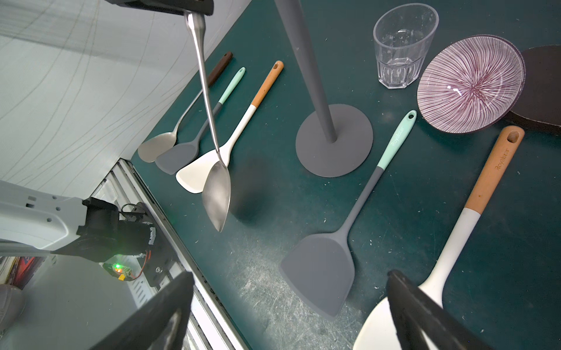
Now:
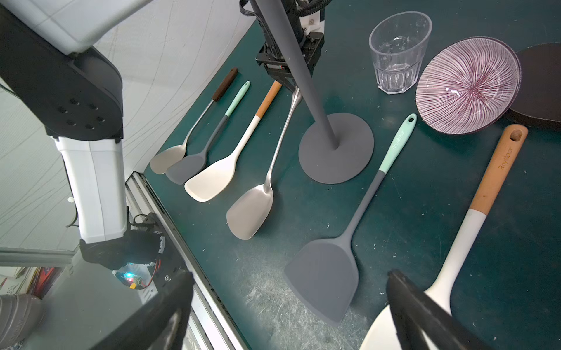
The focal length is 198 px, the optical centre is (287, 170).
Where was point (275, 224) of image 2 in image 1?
[271, 217]
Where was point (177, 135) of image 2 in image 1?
[167, 121]
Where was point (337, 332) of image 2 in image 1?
[331, 324]
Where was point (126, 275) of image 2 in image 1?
[114, 266]
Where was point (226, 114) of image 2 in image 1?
[220, 101]
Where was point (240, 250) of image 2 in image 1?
[234, 242]
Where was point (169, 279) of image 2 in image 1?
[160, 271]
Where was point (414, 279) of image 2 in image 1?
[409, 275]
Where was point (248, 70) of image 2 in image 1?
[243, 55]
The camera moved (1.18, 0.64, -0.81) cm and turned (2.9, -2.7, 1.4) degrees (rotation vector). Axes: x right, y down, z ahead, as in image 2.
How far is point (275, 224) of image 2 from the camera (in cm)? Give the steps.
Match in image 1: (271, 217)
Lens distortion: small
Corrected for the turn = (271, 217) rotated by (-2.9, 2.7, -1.4) degrees = (281, 228)
Disparity in x = 281 − 275 = 6 px, too small to triangulate
Depth ≈ 36.5 cm
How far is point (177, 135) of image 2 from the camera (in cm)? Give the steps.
Match in image 1: (167, 121)
Lens distortion: small
Corrected for the turn = (167, 121) rotated by (-2.9, 2.7, -1.4) degrees = (180, 135)
Disparity in x = 180 − 177 = 3 px, too small to triangulate
Depth ≈ 62.6 cm
